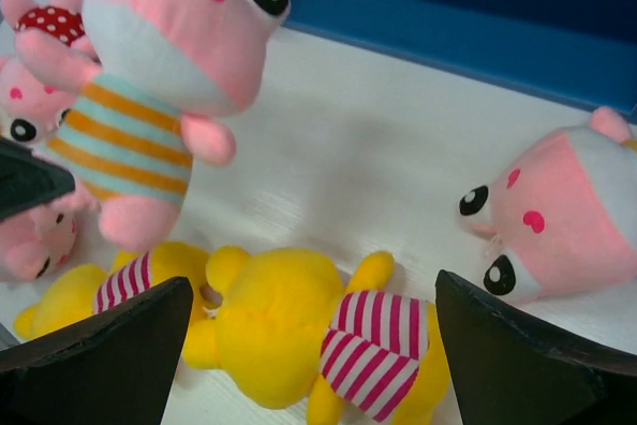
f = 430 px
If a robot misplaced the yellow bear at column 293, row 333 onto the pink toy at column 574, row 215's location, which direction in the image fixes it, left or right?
left
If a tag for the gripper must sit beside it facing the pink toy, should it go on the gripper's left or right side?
right
